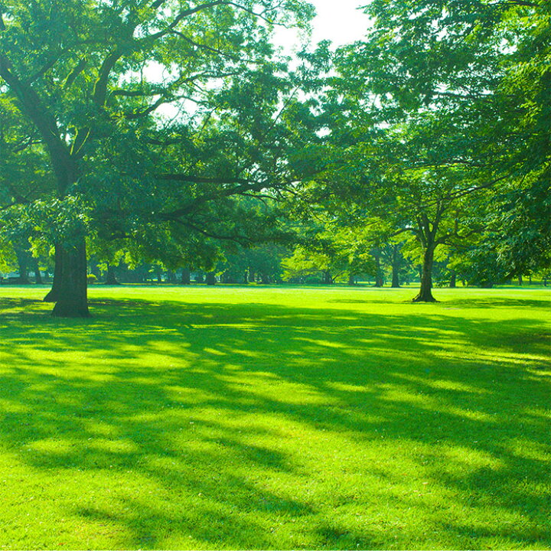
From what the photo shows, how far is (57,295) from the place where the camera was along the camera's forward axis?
3106 centimetres

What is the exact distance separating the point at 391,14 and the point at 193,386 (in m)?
11.1

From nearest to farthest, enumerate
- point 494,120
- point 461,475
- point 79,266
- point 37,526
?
1. point 37,526
2. point 461,475
3. point 494,120
4. point 79,266

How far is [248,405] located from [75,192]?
45.0ft

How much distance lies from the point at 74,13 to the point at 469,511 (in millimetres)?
20824

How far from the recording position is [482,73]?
43.4ft

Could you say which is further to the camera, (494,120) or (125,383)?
(494,120)

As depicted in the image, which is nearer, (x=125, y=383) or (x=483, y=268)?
(x=125, y=383)

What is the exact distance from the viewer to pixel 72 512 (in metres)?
4.18

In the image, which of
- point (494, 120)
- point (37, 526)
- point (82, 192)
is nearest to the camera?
point (37, 526)

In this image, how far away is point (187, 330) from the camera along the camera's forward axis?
57.1 feet

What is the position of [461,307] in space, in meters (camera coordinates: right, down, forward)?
(12.15, 2.07, 31.17)

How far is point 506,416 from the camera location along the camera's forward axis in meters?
7.00

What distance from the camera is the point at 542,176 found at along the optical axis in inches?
444

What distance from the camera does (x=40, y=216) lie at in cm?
1791

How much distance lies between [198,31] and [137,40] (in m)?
4.87

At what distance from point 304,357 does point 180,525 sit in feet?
26.5

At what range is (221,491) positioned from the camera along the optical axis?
4.54 meters

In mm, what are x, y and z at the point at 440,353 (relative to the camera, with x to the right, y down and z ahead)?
(4402, 2073, 12766)

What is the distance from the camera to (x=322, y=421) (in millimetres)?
6684

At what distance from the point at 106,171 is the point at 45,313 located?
29.3ft

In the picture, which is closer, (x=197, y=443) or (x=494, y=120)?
(x=197, y=443)

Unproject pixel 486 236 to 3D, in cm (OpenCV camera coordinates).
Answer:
(552, -103, 1252)
